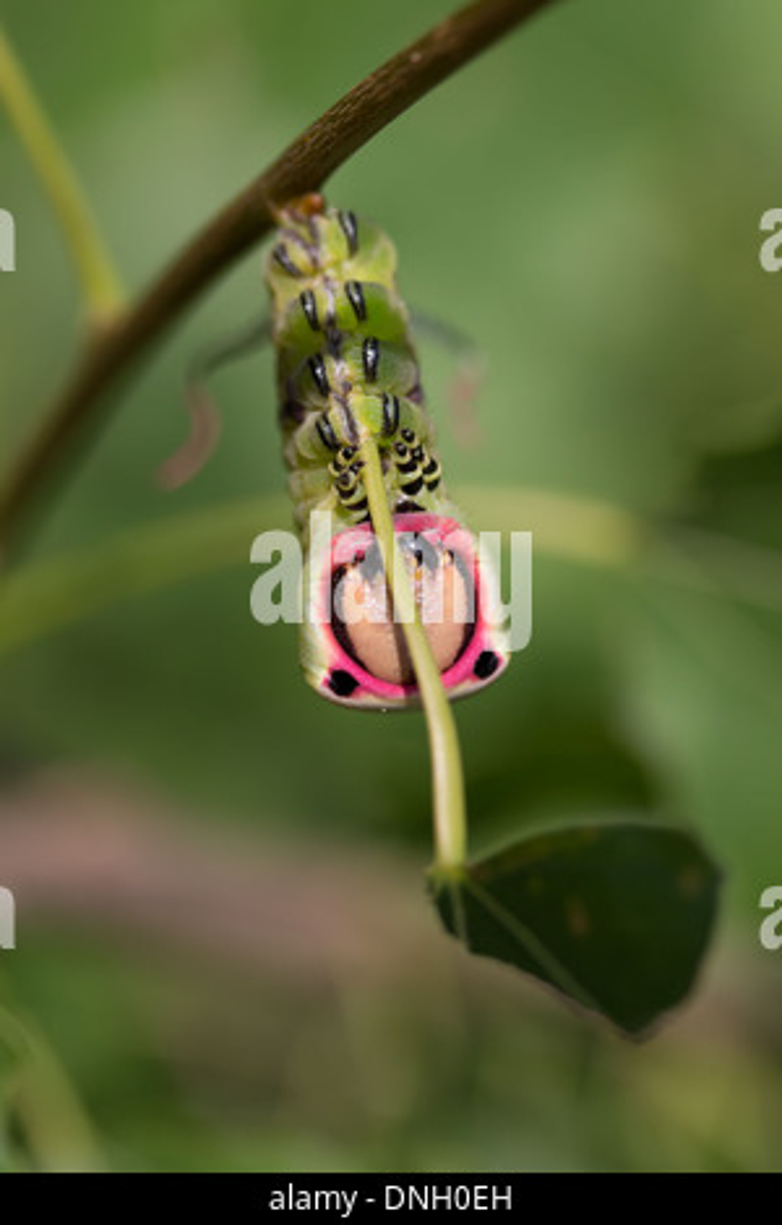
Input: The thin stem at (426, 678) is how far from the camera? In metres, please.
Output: 0.117 m
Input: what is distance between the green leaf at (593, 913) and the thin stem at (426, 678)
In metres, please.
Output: 0.021 m
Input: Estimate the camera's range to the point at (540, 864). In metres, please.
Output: 0.128 m
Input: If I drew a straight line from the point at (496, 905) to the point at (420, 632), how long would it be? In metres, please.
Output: 0.017 m
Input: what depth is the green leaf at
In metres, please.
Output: 0.130 m
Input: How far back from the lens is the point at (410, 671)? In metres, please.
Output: 0.121 m
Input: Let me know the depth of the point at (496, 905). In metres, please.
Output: 0.125 m
